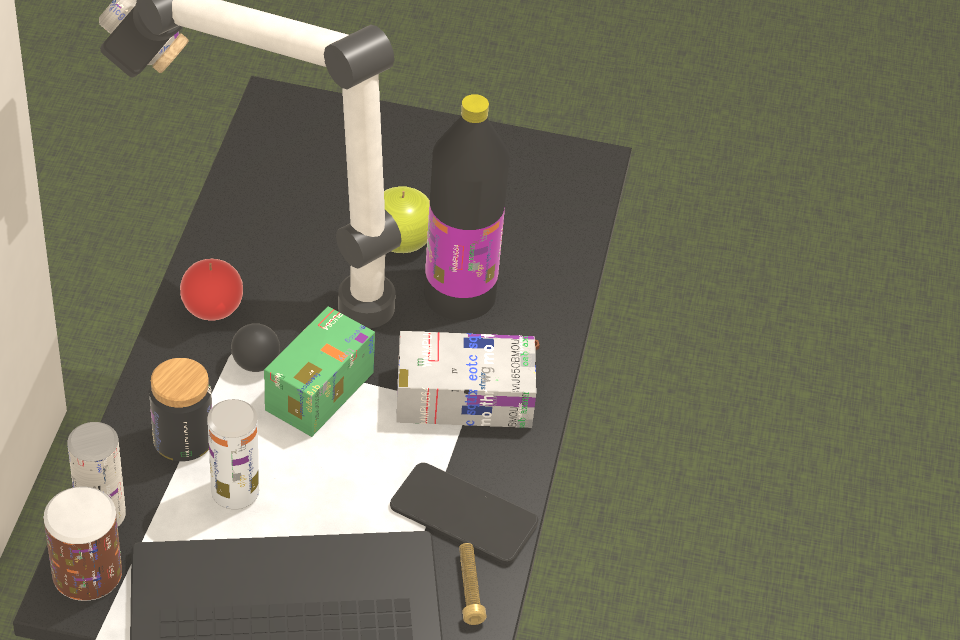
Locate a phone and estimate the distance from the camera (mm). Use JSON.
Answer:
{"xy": [464, 512], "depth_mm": 2352}

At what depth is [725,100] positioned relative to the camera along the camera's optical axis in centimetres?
409.1

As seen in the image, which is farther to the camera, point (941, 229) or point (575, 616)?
point (941, 229)

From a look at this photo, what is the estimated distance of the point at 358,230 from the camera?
2.441 m

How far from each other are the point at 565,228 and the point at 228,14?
1.801 feet

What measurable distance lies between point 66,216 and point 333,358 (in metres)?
1.496

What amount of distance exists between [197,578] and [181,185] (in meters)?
1.676

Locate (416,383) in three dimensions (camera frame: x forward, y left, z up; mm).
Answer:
(2402, 72, -72)

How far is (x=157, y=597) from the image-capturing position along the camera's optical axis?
88.47 inches

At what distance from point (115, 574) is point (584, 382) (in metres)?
1.457

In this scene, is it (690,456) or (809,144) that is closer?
(690,456)

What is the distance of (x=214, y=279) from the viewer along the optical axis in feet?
8.167

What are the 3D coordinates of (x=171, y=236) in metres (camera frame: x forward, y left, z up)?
(3.754, 0.546, 0.148)

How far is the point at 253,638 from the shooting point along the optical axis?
2.219 m

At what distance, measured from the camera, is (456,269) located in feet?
8.186

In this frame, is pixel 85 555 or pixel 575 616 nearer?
pixel 85 555

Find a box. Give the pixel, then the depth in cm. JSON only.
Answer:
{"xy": [319, 371], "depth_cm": 239.2}

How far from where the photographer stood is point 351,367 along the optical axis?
242.7 cm

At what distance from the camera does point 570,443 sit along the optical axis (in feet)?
11.460
